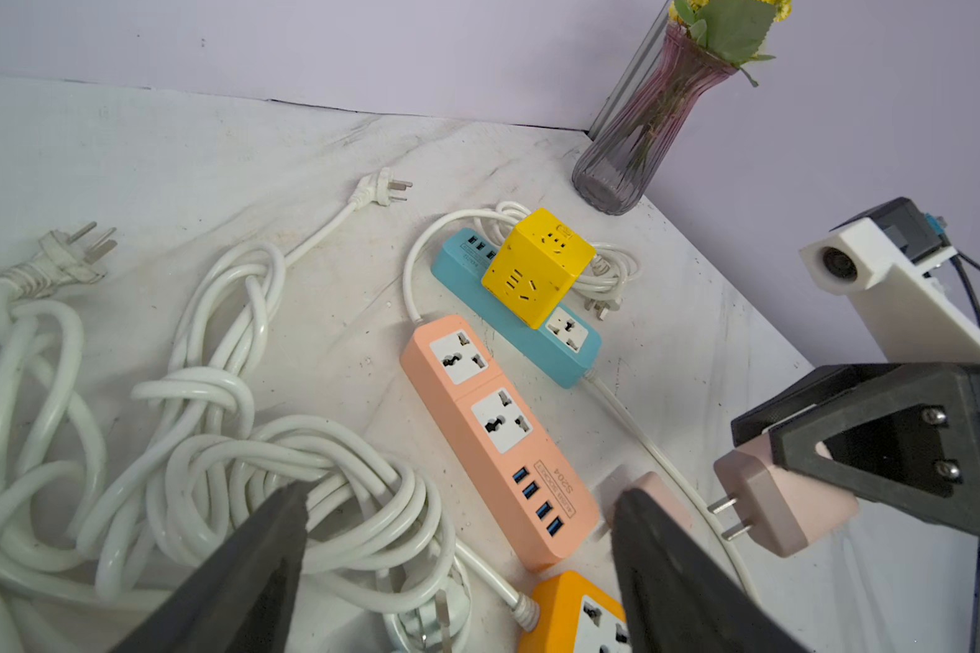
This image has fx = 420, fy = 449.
Q1. Suppose a toy car drives from the plug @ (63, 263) straight to the photo's right side. Does it have to cross the middle of the photo?
Options: no | yes
A1. yes

Q2. A tray lid slides in from the camera's right side. Which is hidden last: the plug or the socket strip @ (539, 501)?
Options: the socket strip | the plug
A2. the plug

Q3. If a horizontal line swept up the image from its bottom edge, which would it touch first, the socket strip or the plug?
Options: the socket strip | the plug
A3. the socket strip

Q4. Which side of the socket strip is its near side to the gripper, right or left, as the camera sees it?
Options: left | right
A4. left

